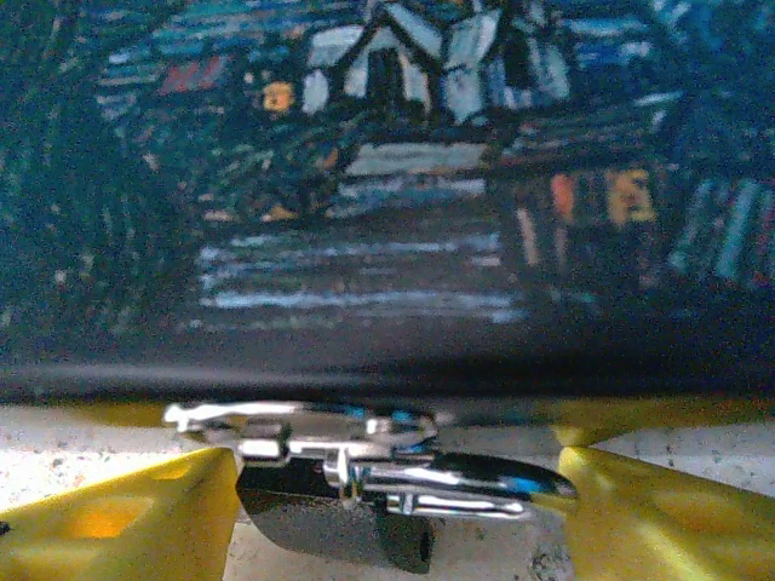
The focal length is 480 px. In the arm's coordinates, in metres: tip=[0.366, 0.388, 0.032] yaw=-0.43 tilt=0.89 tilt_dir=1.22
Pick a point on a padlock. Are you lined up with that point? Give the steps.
Padlock: pixel (328, 533)
Where the gripper would land if it went straight down: (396, 471)
Offset right in the picture: about -0.013 m
Offset up in the picture: about -0.012 m
Picture right, in the arm's axes = (cos(yaw), sin(yaw)) = (cos(-0.43), sin(-0.43)) = (0.909, -0.417)
Picture up, in the arm's axes = (-sin(yaw), cos(yaw)) = (0.417, 0.909)
Move = offset right * picture right + offset up * picture up = -0.013 * (0.909, -0.417) + (-0.012) * (0.417, 0.909) = (-0.017, -0.005) m
Target = tip + move = (0.366, 0.388) + (-0.017, -0.005) = (0.349, 0.383) m
Distance to move = sqrt((-0.017)^2 + (-0.005)^2) = 0.018 m
Lined up (within 0.02 m)? 0.018 < 0.02, so yes
